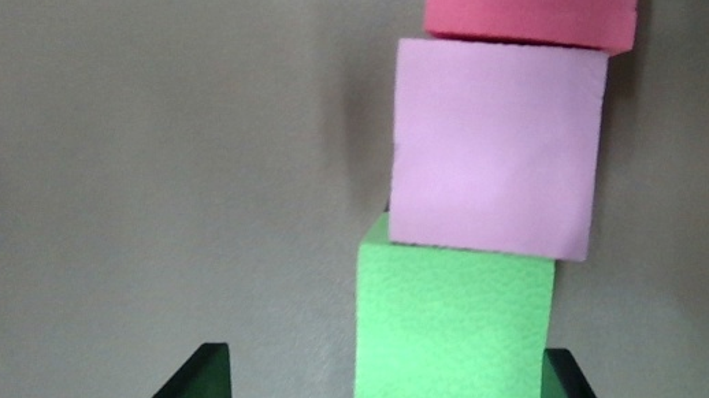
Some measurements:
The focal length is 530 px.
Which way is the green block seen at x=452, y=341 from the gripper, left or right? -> right
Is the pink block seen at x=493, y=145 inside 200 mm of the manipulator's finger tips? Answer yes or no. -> yes
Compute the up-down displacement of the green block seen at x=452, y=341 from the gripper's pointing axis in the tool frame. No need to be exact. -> up by 10 mm
